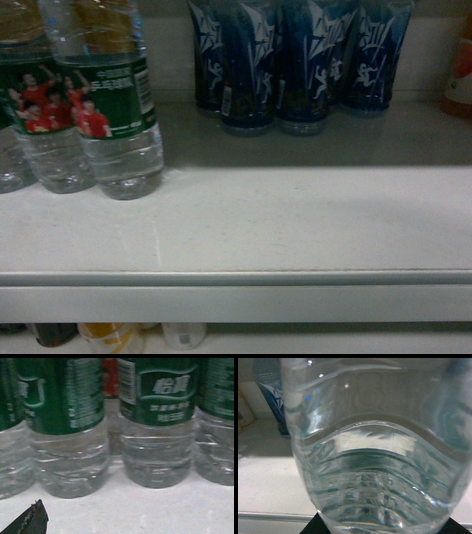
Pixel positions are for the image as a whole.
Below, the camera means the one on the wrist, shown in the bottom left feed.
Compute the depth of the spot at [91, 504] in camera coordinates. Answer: Estimated at 25.1 centimeters.
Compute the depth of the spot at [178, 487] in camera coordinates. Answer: Estimated at 26.1 centimeters.
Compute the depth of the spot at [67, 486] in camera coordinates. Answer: Estimated at 25.1 centimeters.
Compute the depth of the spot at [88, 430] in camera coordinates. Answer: Estimated at 22.3 centimeters.
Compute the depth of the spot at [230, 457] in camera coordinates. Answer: Estimated at 24.5 centimeters.
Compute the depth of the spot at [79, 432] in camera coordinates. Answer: Estimated at 22.1 centimeters.
